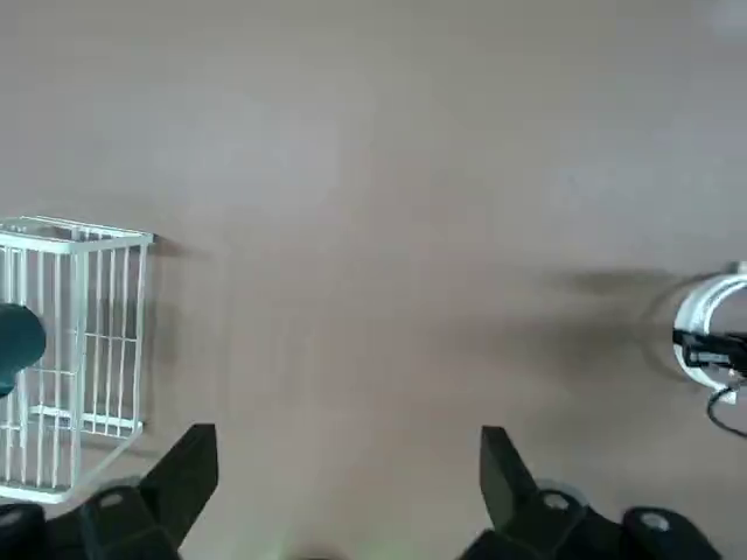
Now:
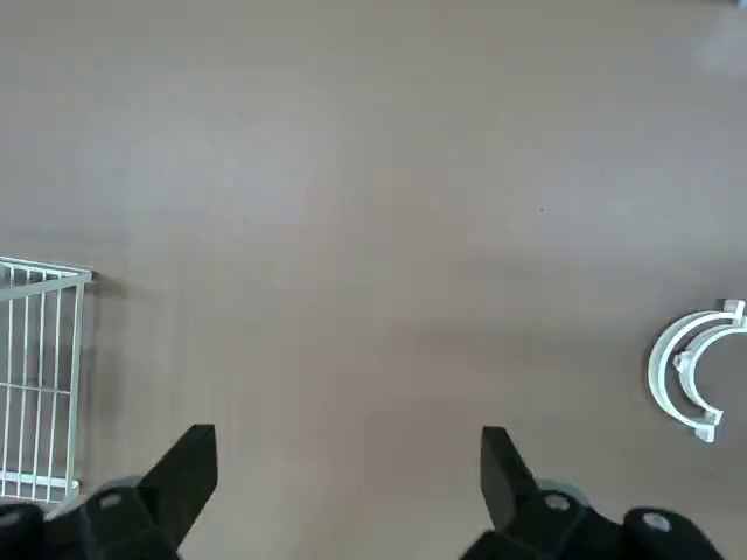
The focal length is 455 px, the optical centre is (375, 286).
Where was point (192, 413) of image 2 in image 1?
[240, 363]
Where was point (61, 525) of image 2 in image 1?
on the gripper
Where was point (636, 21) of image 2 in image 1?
out of view
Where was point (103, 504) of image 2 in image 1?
on the gripper
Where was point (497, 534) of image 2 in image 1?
on the gripper
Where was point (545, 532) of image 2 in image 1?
on the gripper
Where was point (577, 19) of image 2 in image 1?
out of view
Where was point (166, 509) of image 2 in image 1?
on the gripper
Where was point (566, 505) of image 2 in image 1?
on the gripper
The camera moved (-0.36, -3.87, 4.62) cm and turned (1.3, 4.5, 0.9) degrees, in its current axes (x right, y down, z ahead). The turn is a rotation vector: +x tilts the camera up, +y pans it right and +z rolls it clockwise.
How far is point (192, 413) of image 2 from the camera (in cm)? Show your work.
Same point in image 1: (240, 363)
Lens distortion: small
Corrected for the turn = (240, 363) rotated by (-1.3, -4.5, -0.9) degrees = (201, 378)
Disparity in y = 378 - 413 = -35 px
Pixels from centre = 378 - 286 = 92 px
Depth = (focal length * move down - pixels from centre * move ahead) / disparity = (455 * (-3.87) - 92 * 4.62) / (-35) = (-1760.85 - 425.04) / (-35) = -2185.89 / (-35) = 62.5 cm
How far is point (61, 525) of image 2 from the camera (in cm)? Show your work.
Same point in image 1: it moves with the camera, so can't triangulate
Depth by eye: about 9.8 cm
